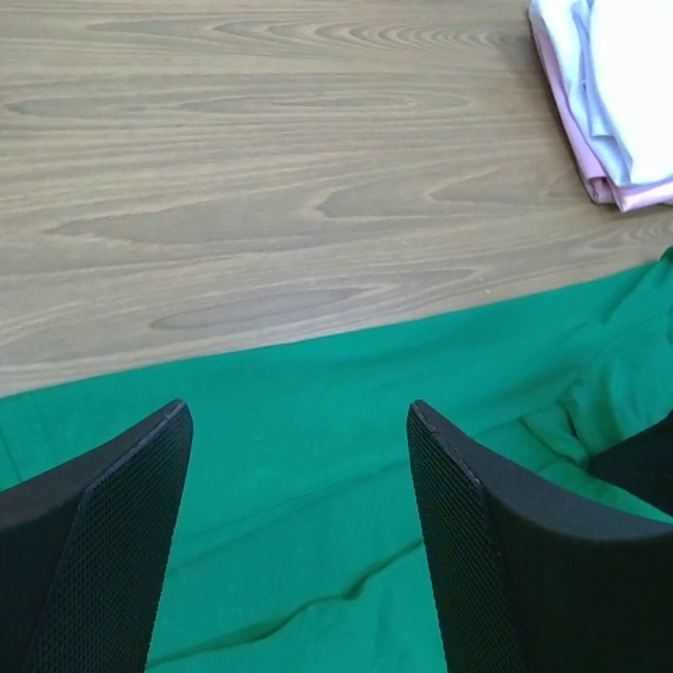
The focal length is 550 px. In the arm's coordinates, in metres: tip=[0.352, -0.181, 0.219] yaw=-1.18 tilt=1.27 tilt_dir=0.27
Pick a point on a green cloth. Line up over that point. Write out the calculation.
Green cloth: pixel (297, 571)
Where the gripper would land: (193, 491)
Error right in the image ≈ 0.065 m
Error up in the image ≈ -0.044 m
Image right, in the arm's axes = (cos(yaw), sin(yaw)) = (cos(-1.18), sin(-1.18)) = (0.381, -0.925)
Image up, in the arm's axes = (-sin(yaw), cos(yaw)) = (0.925, 0.381)
Move = error right * image right + error up * image up = 0.065 * (0.381, -0.925) + (-0.044) * (0.925, 0.381) = (-0.016, -0.077) m
New position = tip + move = (0.352, -0.181) + (-0.016, -0.077) = (0.336, -0.258) m
Length of the move = sqrt((-0.016)^2 + (-0.077)^2) = 0.079 m
Lined up to begin with (within 0.02 m)? 0.079 >= 0.02, so no
